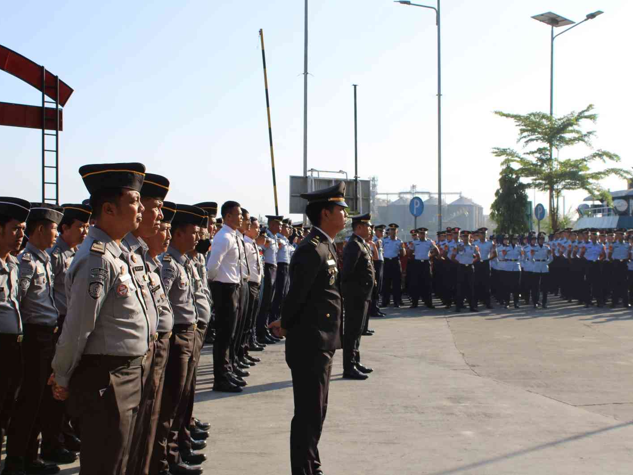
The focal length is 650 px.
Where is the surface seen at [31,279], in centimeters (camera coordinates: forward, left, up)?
(466, 202, -30)

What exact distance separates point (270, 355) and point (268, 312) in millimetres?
1882

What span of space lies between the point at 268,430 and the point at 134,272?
3.00 meters

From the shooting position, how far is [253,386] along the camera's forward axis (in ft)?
25.2

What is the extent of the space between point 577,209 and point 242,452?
31880 mm

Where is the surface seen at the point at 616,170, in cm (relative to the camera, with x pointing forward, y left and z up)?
(2591, -1192, 266)

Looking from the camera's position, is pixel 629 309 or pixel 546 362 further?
pixel 629 309

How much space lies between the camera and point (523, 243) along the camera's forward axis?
18.7 m

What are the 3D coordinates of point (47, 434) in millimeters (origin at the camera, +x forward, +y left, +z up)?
(5001, 2044, -1500)

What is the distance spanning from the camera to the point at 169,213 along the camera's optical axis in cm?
473

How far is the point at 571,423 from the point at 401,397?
5.82ft

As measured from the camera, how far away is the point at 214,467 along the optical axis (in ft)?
16.0

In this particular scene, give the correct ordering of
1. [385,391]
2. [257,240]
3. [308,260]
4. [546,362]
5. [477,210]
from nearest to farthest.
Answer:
1. [308,260]
2. [385,391]
3. [546,362]
4. [257,240]
5. [477,210]

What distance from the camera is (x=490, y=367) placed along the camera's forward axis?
8.76 metres

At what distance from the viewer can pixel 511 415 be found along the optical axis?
6.27 metres

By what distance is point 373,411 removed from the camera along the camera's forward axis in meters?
6.48

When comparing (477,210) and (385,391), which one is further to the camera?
(477,210)

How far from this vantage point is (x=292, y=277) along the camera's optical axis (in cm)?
453

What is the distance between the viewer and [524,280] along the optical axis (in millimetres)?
18252

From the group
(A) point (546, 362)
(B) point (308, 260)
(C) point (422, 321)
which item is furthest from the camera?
(C) point (422, 321)

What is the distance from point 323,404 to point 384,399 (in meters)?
2.63

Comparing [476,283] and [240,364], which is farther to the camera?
[476,283]

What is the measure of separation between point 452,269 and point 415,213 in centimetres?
322
